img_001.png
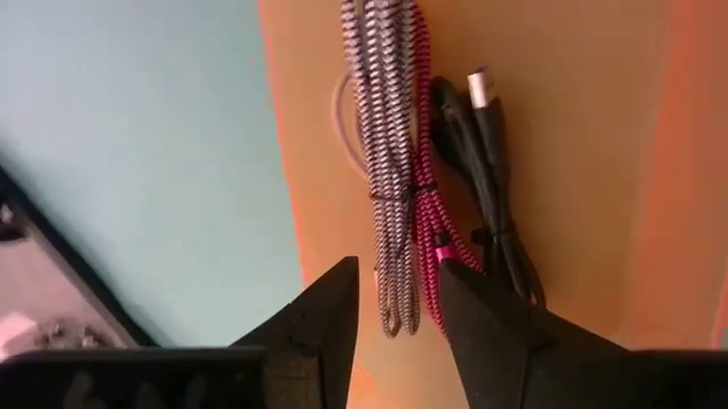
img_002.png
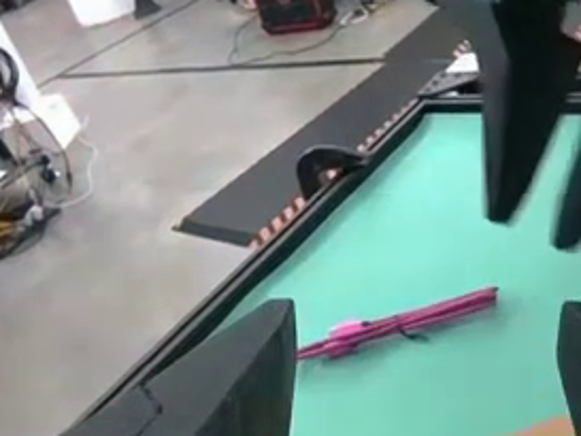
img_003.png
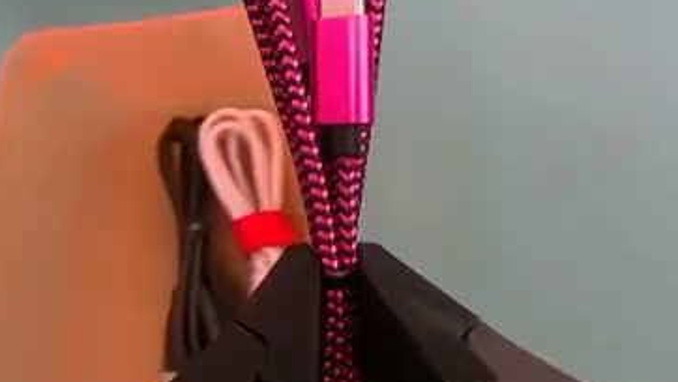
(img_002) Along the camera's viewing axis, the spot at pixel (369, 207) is 0.73 metres out.
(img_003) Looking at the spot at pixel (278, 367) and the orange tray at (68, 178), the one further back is the orange tray at (68, 178).
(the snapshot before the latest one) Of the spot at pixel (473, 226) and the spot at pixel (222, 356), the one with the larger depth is the spot at pixel (473, 226).
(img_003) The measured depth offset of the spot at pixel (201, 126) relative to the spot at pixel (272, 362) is 0.19 metres.
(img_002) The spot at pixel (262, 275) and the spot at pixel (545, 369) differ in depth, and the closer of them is the spot at pixel (545, 369).
